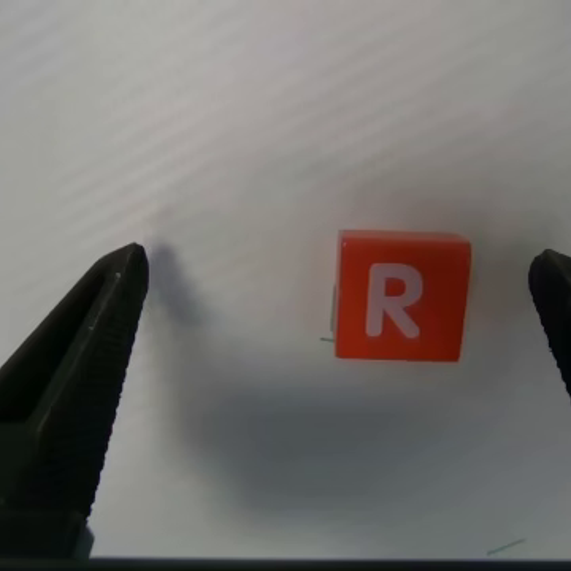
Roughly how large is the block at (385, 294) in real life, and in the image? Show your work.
Actual size ≈ 2.8 cm
Endpoints: (338, 292), (465, 299)
Size in the image = √((465 − 338)² + (299 − 292)²) = 127 px
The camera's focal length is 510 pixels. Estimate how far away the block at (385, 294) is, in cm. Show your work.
Distance = focal length × actual size ÷ size in the image = 510 × 2.8 ÷ 127 = 11.2 cm
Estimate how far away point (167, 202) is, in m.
0.128
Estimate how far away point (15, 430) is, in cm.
7.3
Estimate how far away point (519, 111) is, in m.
0.120
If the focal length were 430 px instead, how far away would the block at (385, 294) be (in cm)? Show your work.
Distance = focal length × actual size ÷ size in the image = 430 × 2.8 ÷ 127 = 9.5 cm
